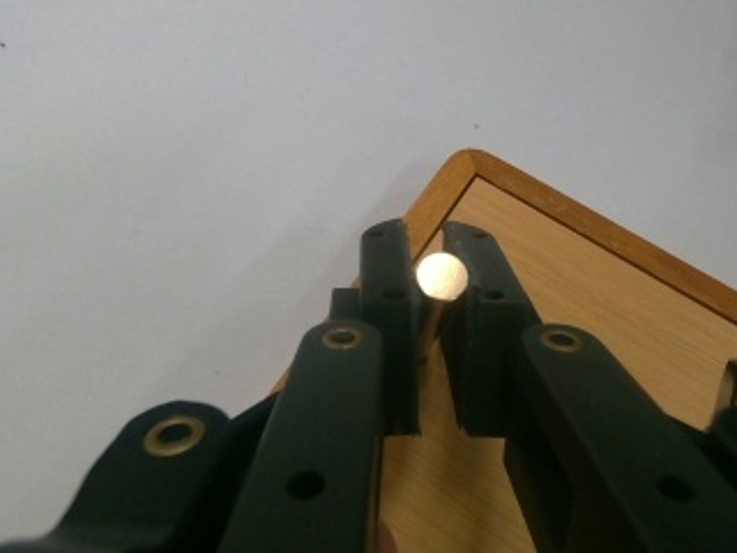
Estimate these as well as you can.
Q1. Which is nearer to us in this shot, the small round-headed wooden peg at pixel (438, 277) or the spot at (127, 282)?
A1. the small round-headed wooden peg at pixel (438, 277)

Q2. How far would I have to move to get from the spot at (275, 291) to the small round-headed wooden peg at pixel (438, 277) in a straight line?
A2. roughly 5.7 centimetres

Q3. Which has the lower depth value, the spot at (484, 514) or the spot at (275, 217)?
A3. the spot at (484, 514)

Q4. Find the depth of the spot at (300, 153).
A4. roughly 15.7 centimetres

Q5. how far away is the spot at (51, 385) from the camera in this shot
A5. roughly 11.8 centimetres

Q6. distance camera the spot at (717, 307)
A6. roughly 13.0 centimetres

